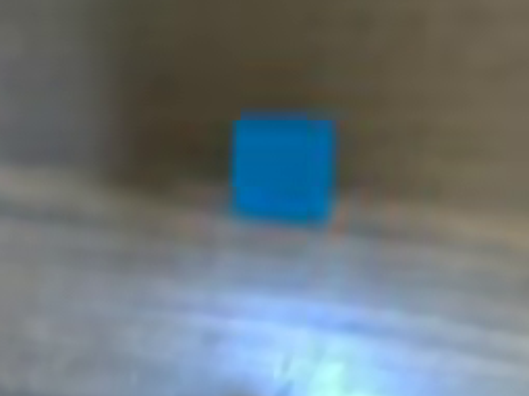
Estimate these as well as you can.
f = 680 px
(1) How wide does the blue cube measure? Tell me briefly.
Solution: Around 2.7 centimetres across.
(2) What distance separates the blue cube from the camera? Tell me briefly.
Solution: Somewhere near 18.4 centimetres.
